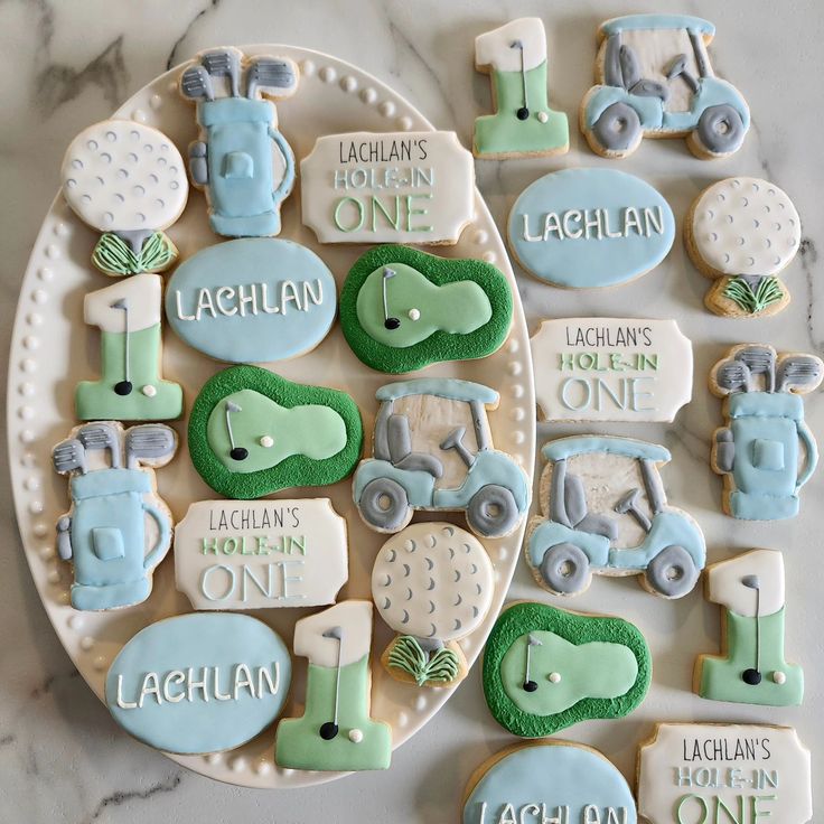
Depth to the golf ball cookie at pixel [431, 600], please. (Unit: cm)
57.2 centimeters
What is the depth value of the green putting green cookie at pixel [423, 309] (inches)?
22.9 inches
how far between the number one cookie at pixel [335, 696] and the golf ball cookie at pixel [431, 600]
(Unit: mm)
65 millimeters
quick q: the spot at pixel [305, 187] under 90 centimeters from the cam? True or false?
true
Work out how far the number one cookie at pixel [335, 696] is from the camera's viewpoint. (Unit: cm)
57.4 centimeters
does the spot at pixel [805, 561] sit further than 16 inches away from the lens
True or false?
true
